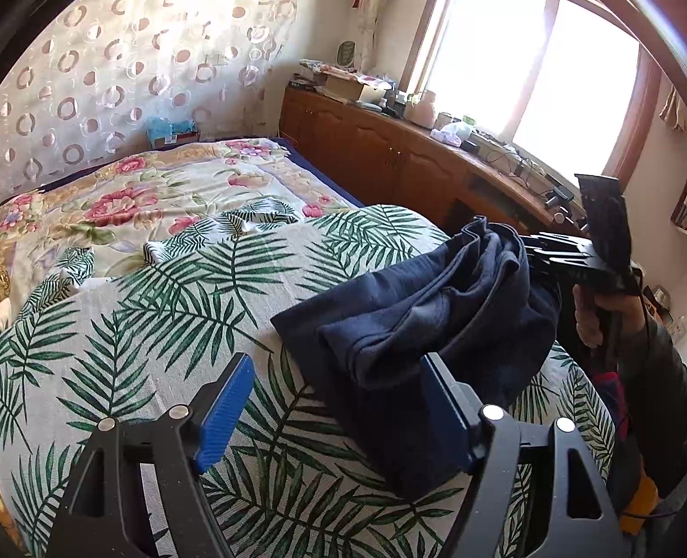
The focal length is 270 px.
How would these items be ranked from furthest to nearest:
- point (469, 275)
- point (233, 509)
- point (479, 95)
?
point (479, 95) → point (469, 275) → point (233, 509)

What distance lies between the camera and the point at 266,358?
0.170 m

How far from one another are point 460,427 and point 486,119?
5.725 feet

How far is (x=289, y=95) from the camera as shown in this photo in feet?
5.386

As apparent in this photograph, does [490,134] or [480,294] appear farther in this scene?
[490,134]

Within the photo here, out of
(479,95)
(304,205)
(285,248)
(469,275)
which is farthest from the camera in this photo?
(479,95)

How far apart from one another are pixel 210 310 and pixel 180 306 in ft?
0.080

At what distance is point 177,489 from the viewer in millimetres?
39

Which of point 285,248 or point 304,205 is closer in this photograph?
point 285,248

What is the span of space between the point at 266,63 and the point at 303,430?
2.041 meters

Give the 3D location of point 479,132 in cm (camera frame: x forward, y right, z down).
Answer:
(126.3, 77.1, -83.6)

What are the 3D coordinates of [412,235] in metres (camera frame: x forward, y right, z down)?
(0.337, 0.087, -0.056)

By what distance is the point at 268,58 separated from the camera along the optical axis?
1356 mm

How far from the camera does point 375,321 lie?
17.0 cm

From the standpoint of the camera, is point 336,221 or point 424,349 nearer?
point 424,349

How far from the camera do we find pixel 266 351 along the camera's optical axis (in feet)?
0.567

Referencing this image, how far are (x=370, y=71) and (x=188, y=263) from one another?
197.5cm

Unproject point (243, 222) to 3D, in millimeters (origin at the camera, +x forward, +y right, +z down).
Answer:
(660, -254, -146)

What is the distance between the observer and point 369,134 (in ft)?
4.405

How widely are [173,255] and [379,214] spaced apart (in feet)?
1.497

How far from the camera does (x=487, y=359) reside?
7.00 inches

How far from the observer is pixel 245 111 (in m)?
1.547

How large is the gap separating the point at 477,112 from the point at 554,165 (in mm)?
542
